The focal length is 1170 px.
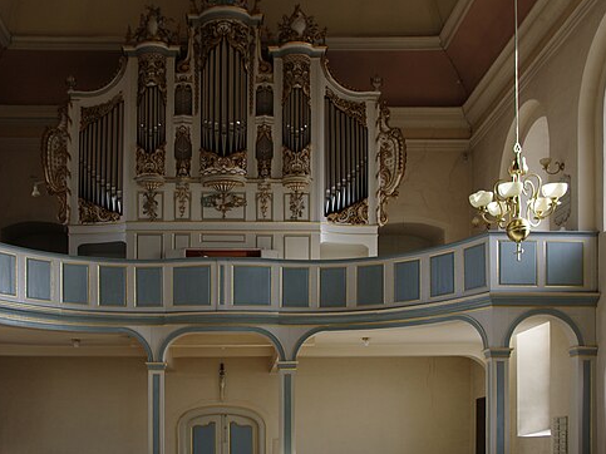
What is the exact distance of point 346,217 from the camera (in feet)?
73.6

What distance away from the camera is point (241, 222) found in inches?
876

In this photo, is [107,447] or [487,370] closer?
[487,370]

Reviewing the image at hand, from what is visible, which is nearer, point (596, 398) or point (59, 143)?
point (596, 398)

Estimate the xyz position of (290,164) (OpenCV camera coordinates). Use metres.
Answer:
(-0.24, -1.17, 22.18)

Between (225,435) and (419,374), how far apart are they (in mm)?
4481

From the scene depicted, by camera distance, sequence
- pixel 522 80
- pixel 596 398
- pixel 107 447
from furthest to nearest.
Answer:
pixel 107 447 > pixel 522 80 > pixel 596 398

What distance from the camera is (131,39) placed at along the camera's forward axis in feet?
74.2

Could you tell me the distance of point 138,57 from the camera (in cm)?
2248

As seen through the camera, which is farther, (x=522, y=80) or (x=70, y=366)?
(x=70, y=366)

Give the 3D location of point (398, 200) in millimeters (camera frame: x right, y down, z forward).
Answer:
(2041, -577, 25354)

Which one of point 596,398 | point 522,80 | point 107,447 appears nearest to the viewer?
point 596,398

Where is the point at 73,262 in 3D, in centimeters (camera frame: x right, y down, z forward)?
(-395, 61, 1995)

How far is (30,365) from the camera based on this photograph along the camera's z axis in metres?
25.1

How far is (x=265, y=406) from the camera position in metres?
25.6

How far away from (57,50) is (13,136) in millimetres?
2117

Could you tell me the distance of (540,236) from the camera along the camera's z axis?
57.4ft

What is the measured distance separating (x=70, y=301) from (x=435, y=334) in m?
6.61

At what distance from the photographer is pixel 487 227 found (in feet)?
74.9

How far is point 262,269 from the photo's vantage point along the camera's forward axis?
67.1 ft

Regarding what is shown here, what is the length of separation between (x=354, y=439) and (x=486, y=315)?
8.63 meters

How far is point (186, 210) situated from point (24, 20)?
582cm

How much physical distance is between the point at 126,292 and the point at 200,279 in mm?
1309
